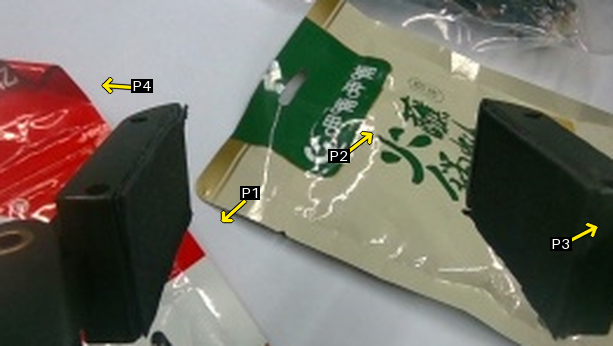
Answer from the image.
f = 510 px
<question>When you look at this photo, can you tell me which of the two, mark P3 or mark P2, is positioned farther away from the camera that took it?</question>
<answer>mark P2</answer>
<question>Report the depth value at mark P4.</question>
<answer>~21.4 cm</answer>
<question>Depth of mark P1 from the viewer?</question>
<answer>~18.6 cm</answer>
